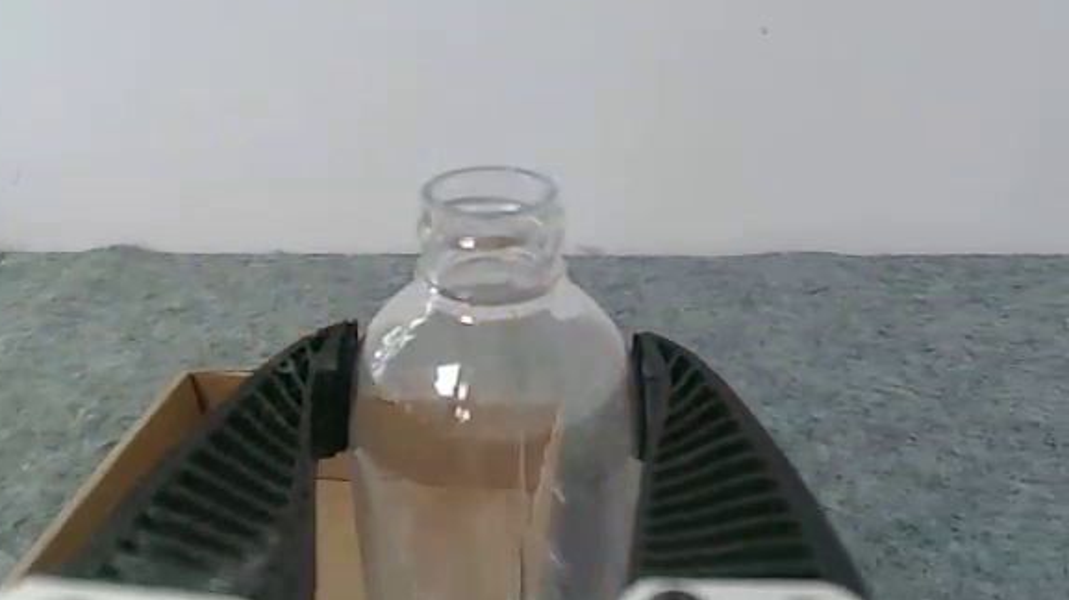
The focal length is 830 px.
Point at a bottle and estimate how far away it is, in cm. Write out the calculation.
Position in the image: (499, 473)
Endpoints: (356, 394), (628, 394)
Size in the image = 628 − 356 = 272 px
Actual size ≈ 3.9 cm
Depth = focal length × actual size / size in the image = 830 × 3.9 / 272 = 11.9 cm
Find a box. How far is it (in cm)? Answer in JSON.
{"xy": [176, 410], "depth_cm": 32.2}
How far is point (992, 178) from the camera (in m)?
0.459
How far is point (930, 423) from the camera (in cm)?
35.6
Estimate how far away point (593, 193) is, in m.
0.496
